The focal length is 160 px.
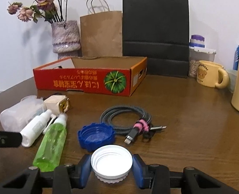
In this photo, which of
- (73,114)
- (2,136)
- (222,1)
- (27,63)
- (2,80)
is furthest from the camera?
(2,80)

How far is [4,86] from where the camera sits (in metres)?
1.073

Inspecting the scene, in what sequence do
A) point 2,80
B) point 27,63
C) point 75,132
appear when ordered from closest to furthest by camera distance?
1. point 75,132
2. point 27,63
3. point 2,80

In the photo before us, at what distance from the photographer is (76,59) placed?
2.241 feet

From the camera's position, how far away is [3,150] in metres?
0.219

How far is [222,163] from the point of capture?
0.188 metres

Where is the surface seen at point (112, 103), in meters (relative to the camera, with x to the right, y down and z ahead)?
(-0.016, 0.016, 0.382)

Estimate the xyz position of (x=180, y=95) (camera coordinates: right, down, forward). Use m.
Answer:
(0.168, -0.007, 0.428)

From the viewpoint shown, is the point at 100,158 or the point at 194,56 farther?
the point at 194,56

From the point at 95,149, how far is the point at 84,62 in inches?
20.60

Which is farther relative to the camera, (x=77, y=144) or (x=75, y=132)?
(x=75, y=132)

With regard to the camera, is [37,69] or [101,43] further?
[101,43]

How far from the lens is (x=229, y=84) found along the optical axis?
45.9cm

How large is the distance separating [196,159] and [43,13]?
85.8cm

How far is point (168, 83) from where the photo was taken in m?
0.529

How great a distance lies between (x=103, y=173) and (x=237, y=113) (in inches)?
14.63

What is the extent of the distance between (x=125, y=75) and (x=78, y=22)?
533 mm

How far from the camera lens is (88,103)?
1.262 feet

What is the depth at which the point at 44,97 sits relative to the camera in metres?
0.434

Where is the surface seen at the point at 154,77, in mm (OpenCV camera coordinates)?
(132, -76, 602)

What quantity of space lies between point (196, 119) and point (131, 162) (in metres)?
0.227

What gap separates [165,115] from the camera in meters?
0.324

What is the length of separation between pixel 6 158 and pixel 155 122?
270mm
